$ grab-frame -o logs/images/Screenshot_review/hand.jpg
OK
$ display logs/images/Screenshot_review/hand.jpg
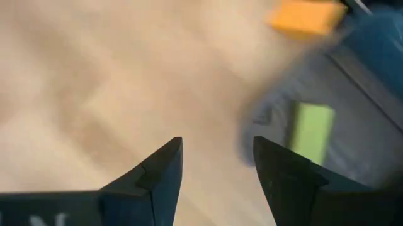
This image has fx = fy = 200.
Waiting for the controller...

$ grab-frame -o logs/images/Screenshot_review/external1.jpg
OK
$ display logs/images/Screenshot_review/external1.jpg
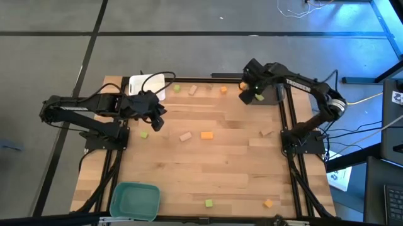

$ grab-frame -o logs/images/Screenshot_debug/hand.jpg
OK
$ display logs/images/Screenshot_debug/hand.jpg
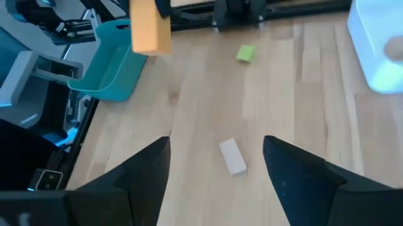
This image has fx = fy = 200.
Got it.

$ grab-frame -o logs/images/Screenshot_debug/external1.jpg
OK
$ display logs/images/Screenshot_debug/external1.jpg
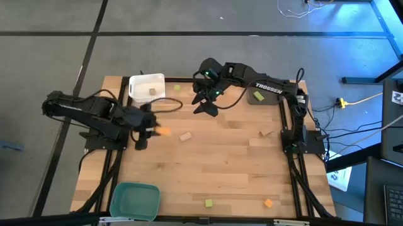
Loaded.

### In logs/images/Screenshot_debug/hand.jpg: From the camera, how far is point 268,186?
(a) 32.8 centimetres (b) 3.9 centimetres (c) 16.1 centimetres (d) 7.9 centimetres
a

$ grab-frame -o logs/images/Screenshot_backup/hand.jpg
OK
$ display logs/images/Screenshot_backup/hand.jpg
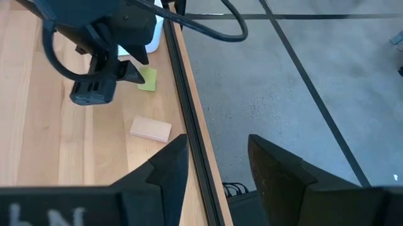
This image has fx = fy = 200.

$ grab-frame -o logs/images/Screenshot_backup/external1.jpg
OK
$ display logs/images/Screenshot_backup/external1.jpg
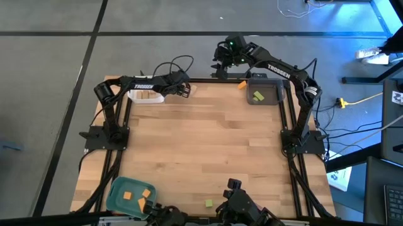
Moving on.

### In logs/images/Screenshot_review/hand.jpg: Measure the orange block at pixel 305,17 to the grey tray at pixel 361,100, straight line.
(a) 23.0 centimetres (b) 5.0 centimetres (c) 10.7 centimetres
c

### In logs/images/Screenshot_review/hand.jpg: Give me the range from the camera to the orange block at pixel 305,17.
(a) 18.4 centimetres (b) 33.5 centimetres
a

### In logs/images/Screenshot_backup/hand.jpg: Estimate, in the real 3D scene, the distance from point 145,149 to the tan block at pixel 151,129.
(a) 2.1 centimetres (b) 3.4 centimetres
b

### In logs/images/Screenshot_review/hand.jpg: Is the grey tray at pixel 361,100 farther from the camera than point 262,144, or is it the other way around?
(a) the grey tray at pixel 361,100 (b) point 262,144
a

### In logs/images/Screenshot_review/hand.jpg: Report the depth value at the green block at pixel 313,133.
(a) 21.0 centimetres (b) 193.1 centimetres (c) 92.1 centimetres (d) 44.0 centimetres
a

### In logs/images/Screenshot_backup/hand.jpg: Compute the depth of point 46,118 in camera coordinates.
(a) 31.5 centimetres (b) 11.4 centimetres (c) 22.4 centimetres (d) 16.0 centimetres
a

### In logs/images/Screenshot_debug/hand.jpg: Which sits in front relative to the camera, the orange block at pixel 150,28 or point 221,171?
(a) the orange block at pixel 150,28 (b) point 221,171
a

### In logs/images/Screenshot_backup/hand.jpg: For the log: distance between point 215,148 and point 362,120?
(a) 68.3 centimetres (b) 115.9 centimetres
b

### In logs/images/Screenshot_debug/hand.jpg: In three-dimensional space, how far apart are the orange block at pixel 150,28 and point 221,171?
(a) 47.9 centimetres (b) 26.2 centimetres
b

